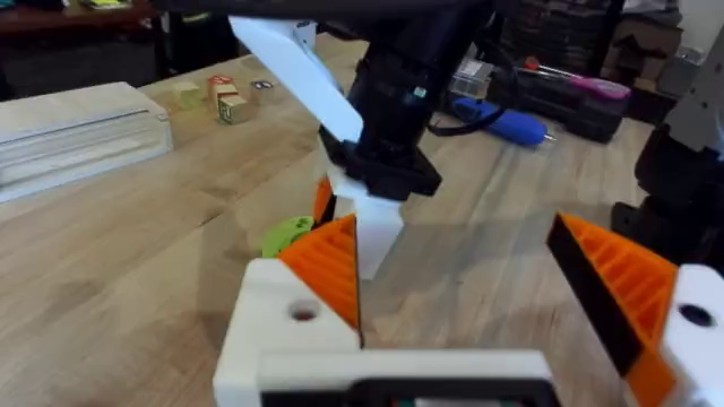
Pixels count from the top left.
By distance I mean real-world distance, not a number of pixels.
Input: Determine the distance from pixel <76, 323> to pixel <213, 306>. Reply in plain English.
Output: The estimated distance from pixel <213, 306> to pixel <76, 323> is 9.7cm.
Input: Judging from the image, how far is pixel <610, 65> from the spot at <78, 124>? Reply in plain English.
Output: Going straight from pixel <610, 65> to the spot at <78, 124> covers 190.5cm.
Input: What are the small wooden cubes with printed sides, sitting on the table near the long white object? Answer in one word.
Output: Blocks
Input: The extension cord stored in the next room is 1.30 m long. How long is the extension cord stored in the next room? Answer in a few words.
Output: 1.30 m long
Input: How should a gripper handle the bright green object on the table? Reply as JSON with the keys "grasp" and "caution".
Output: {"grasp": "close the fingers gently on opposite sides of it", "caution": "wait until the other robot arm has moved clear"}
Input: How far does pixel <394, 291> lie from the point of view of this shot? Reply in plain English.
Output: Along the camera's viewing axis, pixel <394, 291> is 37.8cm out.
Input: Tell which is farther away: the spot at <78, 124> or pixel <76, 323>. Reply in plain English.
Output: Comparing how far the spot at <78, 124> and pixel <76, 323> are from the camera, the farther is the spot at <78, 124>.
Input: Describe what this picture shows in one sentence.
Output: A wrist-level view shows a gripper with orange ridged fingers over a light wooden table, with another robot arm reaching toward a small green object and assorted items in the background.
